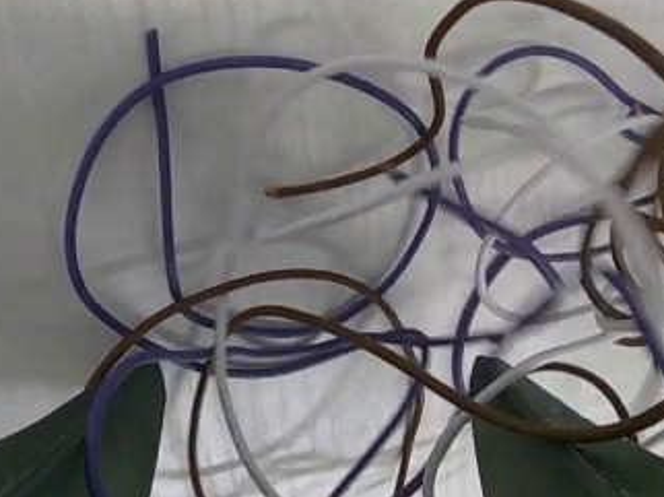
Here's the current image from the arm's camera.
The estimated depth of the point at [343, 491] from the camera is 17.8cm.
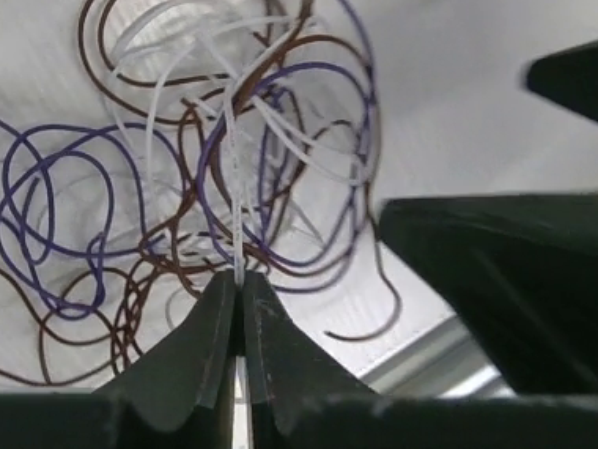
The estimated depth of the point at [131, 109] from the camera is 21.4cm.
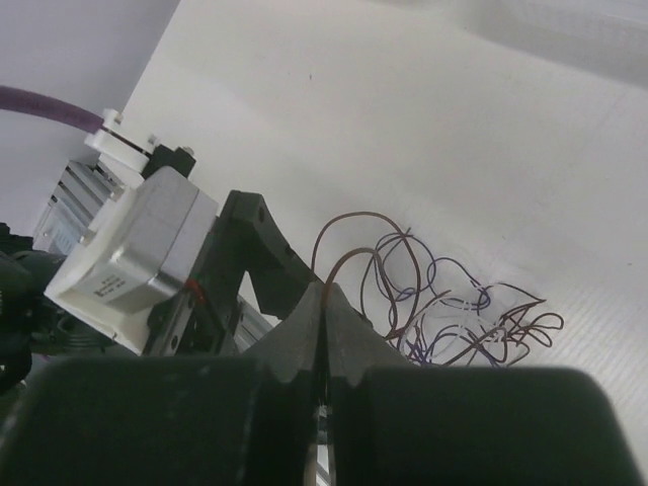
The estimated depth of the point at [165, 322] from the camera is 16.4cm.
